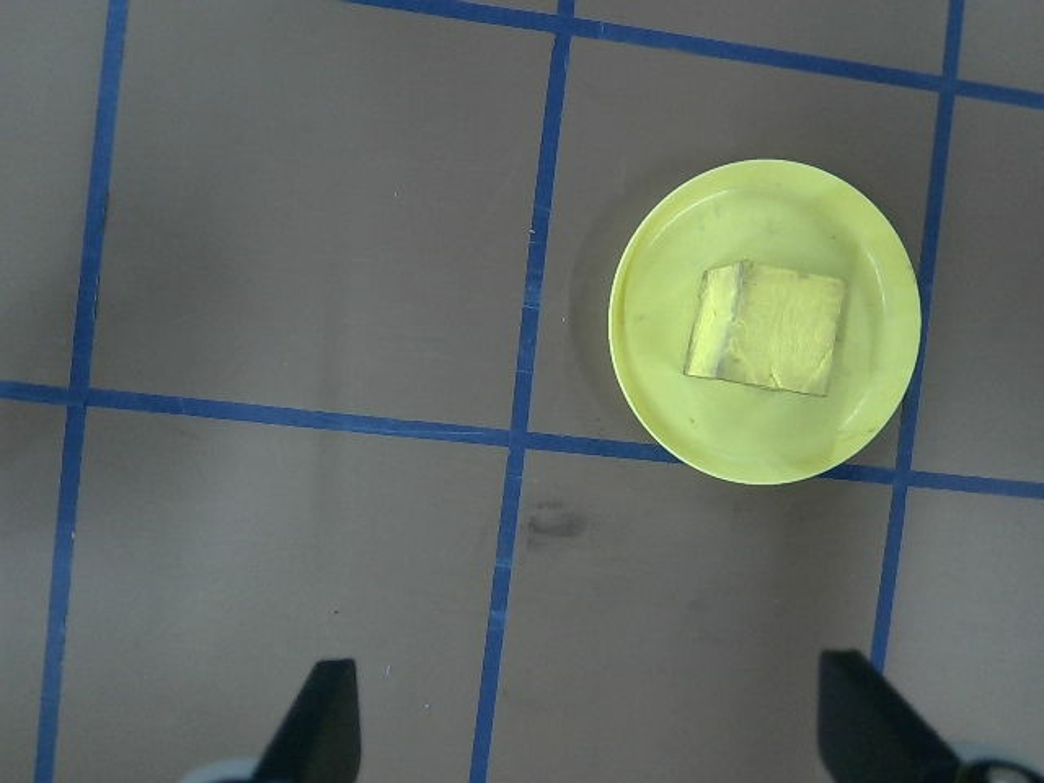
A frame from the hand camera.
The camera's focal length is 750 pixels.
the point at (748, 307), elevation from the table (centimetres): 6.1
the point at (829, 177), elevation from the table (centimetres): 1.7
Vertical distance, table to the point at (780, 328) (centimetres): 6.1
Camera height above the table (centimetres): 43.3
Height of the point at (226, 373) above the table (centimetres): 0.0
